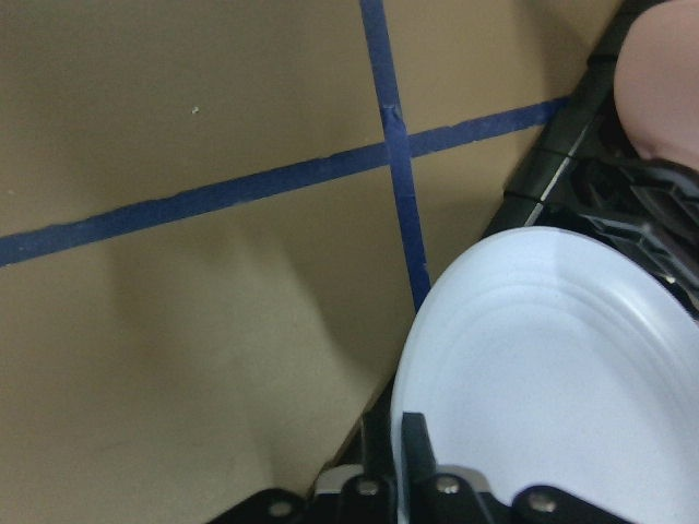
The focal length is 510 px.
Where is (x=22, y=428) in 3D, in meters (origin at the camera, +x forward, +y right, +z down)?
(0.190, -0.124, 0.062)

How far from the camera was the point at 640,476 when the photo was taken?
0.207 metres

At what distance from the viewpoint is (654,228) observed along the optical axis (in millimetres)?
219

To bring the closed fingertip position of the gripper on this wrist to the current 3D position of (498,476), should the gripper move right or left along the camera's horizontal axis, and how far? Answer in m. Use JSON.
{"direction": "right", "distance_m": 0.042}

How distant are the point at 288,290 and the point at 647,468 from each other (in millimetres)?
166

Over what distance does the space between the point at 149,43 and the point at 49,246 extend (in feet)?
0.271

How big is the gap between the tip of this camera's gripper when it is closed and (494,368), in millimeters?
58

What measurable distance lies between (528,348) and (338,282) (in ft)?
0.274

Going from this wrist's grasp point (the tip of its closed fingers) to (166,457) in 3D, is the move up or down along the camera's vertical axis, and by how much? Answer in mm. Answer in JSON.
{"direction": "down", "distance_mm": 23}

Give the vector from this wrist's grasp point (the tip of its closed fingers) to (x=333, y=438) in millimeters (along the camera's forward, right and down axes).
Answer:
(73, -21, 23)

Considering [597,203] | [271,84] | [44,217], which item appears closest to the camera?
[44,217]

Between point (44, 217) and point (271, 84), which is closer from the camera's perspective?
point (44, 217)

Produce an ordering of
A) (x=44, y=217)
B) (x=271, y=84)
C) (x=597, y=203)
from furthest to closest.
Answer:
(x=597, y=203) → (x=271, y=84) → (x=44, y=217)

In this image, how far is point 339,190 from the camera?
0.219 meters

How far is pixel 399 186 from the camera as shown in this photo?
23.0cm

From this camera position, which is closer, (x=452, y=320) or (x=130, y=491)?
(x=452, y=320)

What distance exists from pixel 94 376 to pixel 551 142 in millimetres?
229

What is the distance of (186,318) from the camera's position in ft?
0.670

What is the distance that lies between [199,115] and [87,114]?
0.039 metres

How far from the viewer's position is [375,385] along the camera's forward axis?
238 mm

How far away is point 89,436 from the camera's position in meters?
0.198

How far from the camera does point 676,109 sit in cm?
20.1

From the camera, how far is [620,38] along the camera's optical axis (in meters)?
0.250

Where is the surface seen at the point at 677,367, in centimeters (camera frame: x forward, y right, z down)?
(21.5, 13.8, 4.4)

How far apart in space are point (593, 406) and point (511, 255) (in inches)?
2.99

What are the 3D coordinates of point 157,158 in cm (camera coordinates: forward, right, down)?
(19.3, -7.4, -4.0)

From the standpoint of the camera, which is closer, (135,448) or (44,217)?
(44,217)
